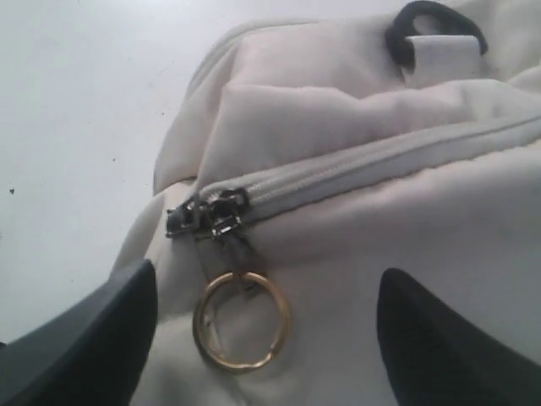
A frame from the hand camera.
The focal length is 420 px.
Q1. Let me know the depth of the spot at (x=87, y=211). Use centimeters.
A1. ~32 centimeters

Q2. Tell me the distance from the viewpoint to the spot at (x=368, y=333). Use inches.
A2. ~6 inches

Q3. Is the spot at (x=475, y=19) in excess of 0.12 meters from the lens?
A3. yep

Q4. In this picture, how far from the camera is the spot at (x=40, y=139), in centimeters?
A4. ~35 centimeters

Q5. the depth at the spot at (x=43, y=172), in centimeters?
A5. ~34 centimeters

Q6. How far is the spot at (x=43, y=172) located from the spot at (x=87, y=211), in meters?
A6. ~0.06 meters

